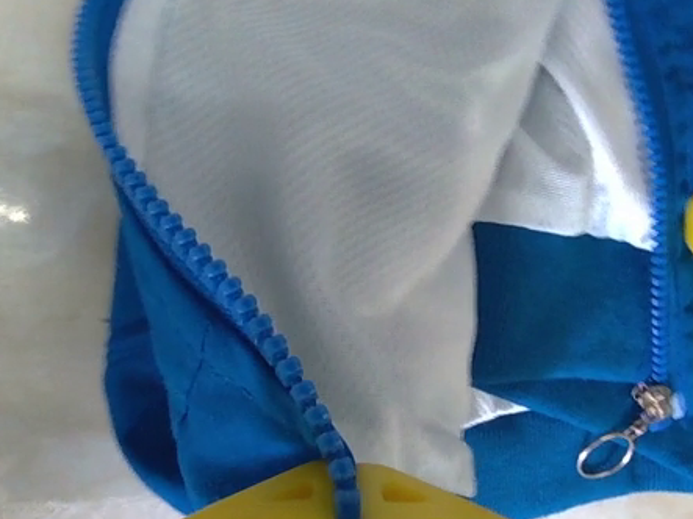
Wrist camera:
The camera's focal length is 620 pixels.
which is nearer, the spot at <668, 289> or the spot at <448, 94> The spot at <448, 94>
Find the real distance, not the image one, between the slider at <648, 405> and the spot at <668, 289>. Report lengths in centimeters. 4.1 cm
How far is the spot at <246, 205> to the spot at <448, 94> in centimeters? 5.7 cm
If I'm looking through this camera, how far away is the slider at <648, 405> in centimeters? 20.2 cm
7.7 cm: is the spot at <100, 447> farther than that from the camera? Yes
